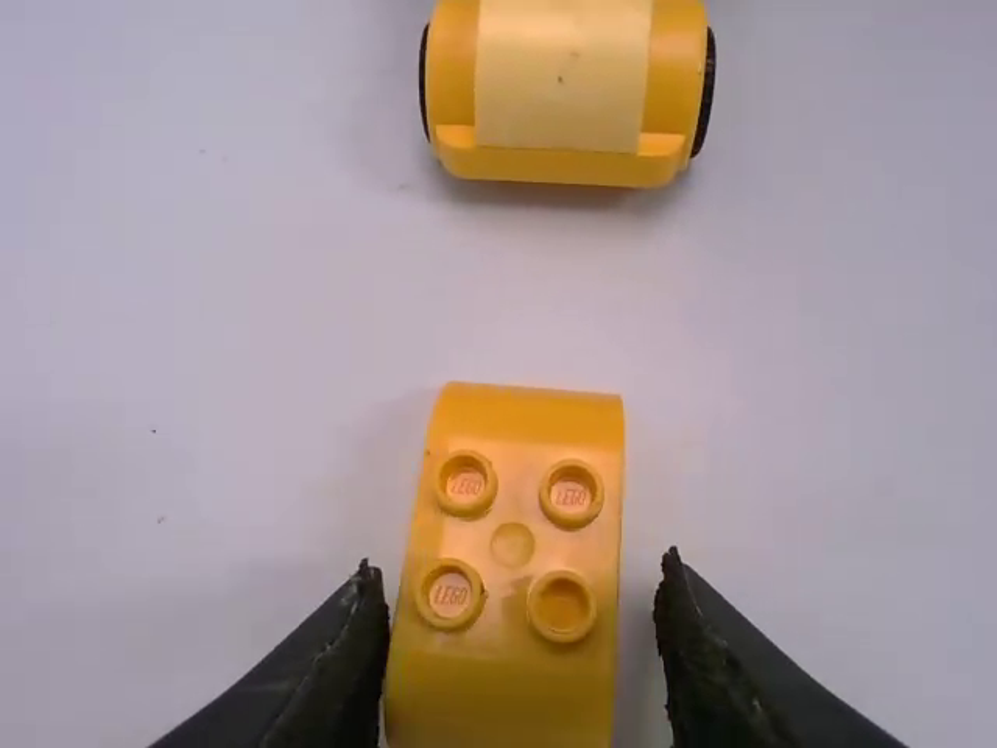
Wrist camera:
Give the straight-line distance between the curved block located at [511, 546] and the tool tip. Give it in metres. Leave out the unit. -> 0.013
